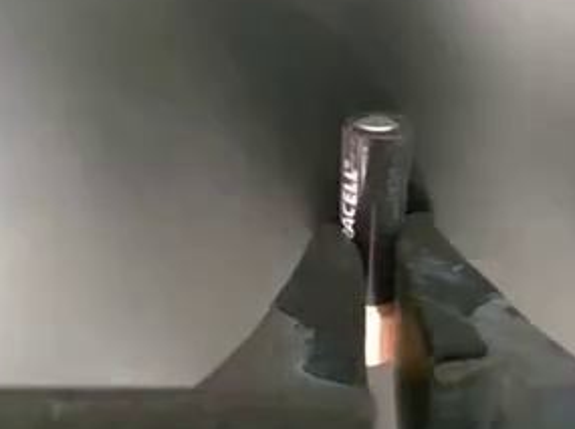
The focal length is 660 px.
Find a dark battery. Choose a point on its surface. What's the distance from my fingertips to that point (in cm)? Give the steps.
Where the fingertips would meet: pixel (337, 254), depth: about 10.9 cm
Dark battery: pixel (378, 131), depth: about 10.7 cm
Ahead = object depth - fingertip depth = 10.7 - 10.9 = -0.2 cm
Right of the fingertips: about 0.6 cm
Down from the fingertips: about -2.0 cm
Total distance = sqrt(ahead^2 + right^2 + down^2) = sqrt((-0.2)^2 + 0.6^2 + (-2.0)^2) = 2.1 cm
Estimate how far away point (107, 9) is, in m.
0.114
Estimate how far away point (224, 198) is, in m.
0.123
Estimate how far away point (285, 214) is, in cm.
12.3
